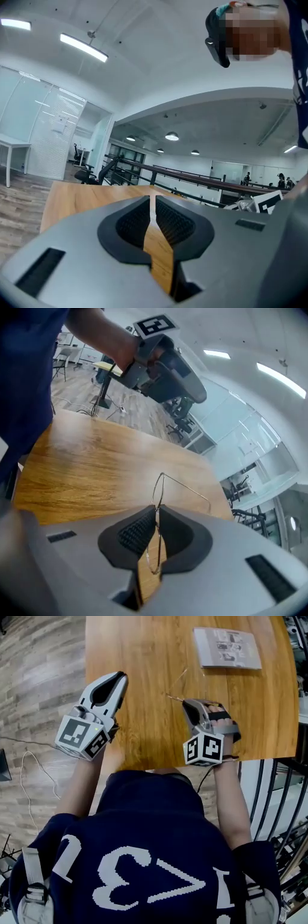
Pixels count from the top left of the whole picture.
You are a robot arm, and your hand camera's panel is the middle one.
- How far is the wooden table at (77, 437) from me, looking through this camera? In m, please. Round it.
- ~0.22 metres
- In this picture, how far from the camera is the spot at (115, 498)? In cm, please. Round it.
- ~20 centimetres
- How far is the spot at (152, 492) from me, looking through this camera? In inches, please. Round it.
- ~10 inches
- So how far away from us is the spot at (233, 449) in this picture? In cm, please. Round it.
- ~213 centimetres
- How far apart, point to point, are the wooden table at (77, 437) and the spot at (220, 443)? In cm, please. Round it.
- ~332 centimetres
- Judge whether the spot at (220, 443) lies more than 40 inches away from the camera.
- yes
